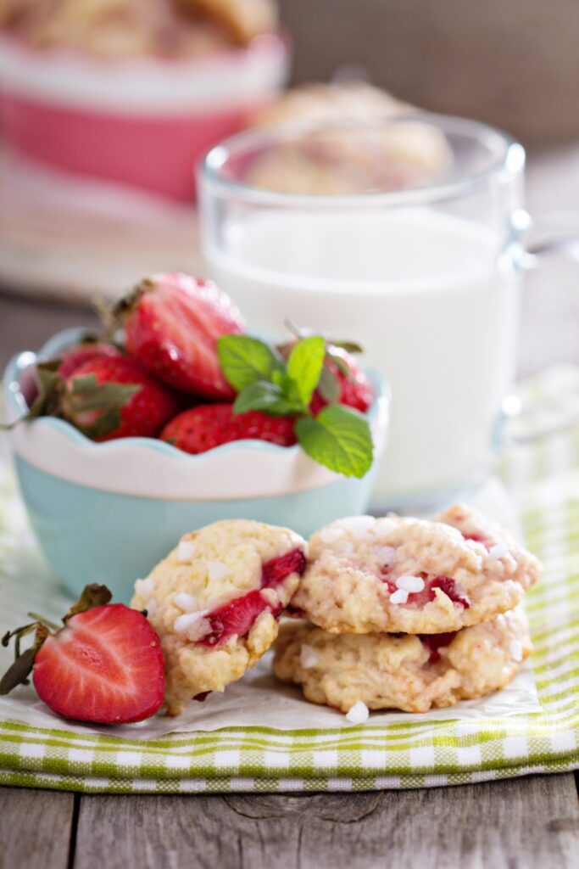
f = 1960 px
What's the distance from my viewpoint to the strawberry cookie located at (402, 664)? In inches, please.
16.8 inches

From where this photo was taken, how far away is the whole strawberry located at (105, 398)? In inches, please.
18.1 inches

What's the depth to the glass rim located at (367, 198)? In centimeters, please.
52.2 centimeters

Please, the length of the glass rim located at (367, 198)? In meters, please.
0.092 meters

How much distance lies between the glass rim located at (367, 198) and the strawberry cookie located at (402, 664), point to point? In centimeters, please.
14.7 centimeters

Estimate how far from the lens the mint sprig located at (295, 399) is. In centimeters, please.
46.2 centimeters

